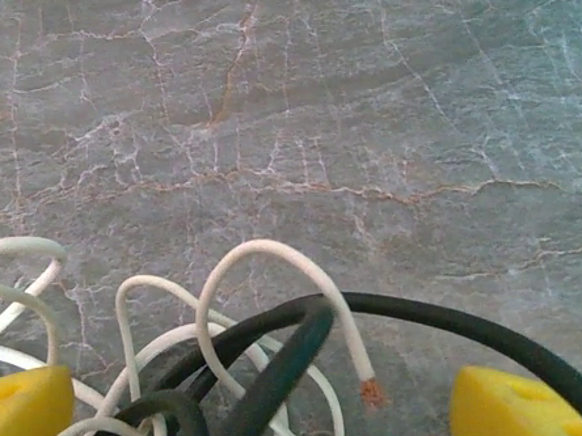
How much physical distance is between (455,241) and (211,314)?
0.182 ft

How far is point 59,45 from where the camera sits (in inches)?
5.93

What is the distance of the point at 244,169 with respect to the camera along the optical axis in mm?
126

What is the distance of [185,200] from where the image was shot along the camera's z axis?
0.410ft

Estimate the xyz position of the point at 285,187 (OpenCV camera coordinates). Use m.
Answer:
(-0.002, -0.007, 0.123)

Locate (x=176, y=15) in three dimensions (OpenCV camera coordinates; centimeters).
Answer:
(-3.4, -6.1, 14.9)

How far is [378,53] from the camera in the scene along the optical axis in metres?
0.134

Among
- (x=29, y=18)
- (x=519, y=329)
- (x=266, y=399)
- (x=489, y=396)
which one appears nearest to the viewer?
(x=266, y=399)

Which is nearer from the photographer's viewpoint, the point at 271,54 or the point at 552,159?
the point at 552,159

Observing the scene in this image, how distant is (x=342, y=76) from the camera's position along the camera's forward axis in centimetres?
13.3

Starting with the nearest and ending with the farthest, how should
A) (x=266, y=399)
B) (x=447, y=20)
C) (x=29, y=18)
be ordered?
(x=266, y=399) → (x=447, y=20) → (x=29, y=18)

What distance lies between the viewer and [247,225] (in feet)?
0.396

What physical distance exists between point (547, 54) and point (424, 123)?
0.036 m

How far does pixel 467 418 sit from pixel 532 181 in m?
0.055

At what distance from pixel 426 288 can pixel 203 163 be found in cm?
6.1

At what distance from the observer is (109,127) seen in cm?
13.7

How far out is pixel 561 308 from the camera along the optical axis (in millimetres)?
105

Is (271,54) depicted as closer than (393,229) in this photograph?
No

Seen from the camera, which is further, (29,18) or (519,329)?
(29,18)

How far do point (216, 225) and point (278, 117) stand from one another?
0.033 meters

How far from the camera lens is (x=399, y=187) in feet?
0.391

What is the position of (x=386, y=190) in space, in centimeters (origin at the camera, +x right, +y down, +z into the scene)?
(2.2, -0.6, 12.0)

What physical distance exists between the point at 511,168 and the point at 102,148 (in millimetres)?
102
